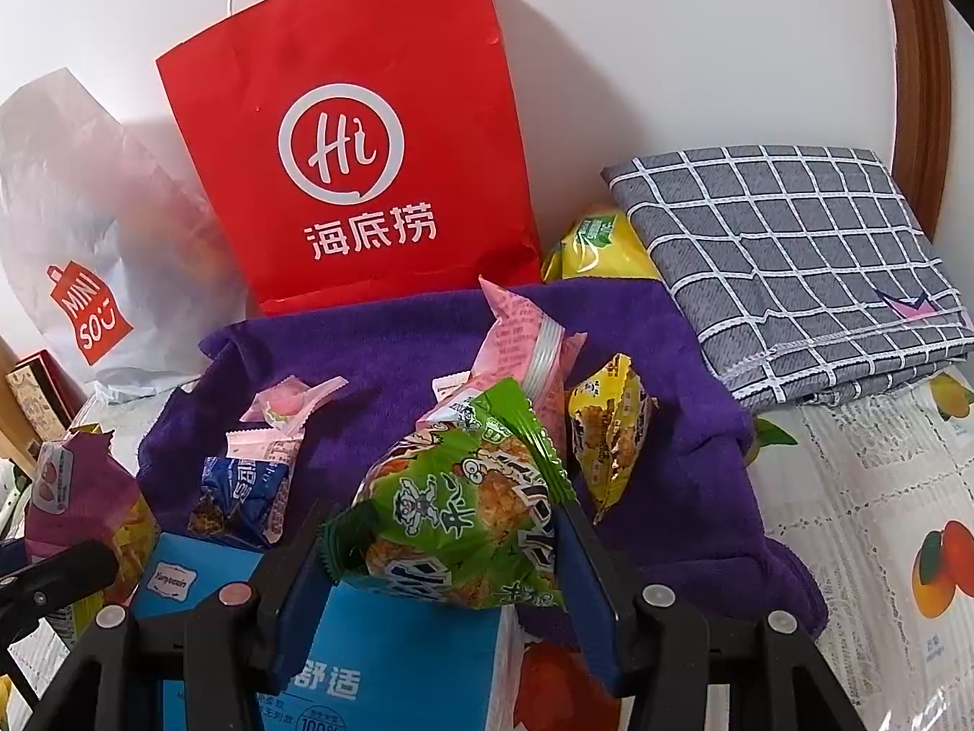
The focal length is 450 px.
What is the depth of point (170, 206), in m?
0.293
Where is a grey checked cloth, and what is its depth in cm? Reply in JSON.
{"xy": [799, 268], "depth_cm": 23.9}
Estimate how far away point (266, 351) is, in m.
0.336
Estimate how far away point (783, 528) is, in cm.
16.2
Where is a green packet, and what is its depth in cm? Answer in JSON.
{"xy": [447, 518], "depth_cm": 10.6}
